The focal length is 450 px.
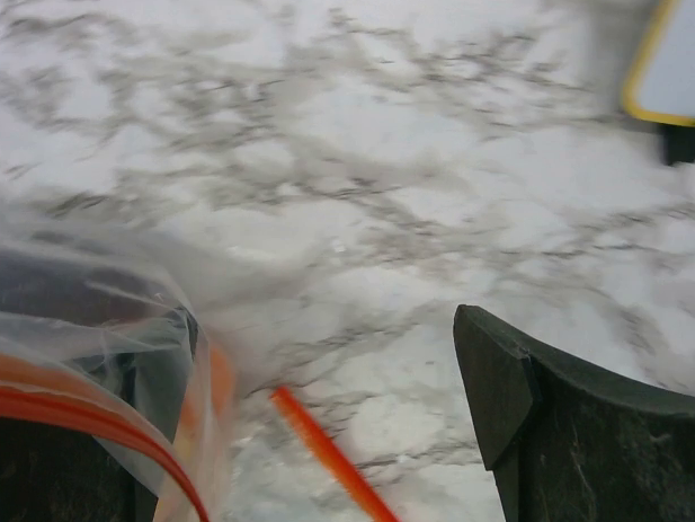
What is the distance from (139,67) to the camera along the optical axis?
0.988ft

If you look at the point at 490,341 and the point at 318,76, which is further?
the point at 318,76

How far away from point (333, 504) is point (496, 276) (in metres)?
0.200

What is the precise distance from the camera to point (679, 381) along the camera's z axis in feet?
1.097

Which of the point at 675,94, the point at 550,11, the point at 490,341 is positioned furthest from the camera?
the point at 550,11

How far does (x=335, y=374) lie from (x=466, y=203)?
15.4 centimetres

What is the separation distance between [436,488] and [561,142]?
269mm

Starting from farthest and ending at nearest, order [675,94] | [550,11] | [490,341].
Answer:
[550,11]
[675,94]
[490,341]

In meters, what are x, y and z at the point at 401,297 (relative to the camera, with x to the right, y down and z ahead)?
(0.038, 0.026, 0.317)

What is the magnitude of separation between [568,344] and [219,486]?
271 mm

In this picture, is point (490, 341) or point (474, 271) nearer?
point (490, 341)

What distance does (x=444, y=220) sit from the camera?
1.046 ft

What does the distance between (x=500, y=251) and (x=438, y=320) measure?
67 millimetres

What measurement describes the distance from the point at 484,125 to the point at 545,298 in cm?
13.4

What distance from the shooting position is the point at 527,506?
0.310 ft

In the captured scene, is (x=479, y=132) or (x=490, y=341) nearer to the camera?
(x=490, y=341)

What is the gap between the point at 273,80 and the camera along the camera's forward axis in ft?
1.012

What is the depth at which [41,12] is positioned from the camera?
296 mm

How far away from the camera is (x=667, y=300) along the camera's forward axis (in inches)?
13.12

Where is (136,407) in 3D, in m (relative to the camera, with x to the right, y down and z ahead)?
(-0.050, 0.035, 0.104)

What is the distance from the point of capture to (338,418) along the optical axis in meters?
0.313

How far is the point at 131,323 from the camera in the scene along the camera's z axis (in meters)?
0.297

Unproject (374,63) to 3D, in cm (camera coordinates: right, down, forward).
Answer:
(1.9, -14.0, 31.4)
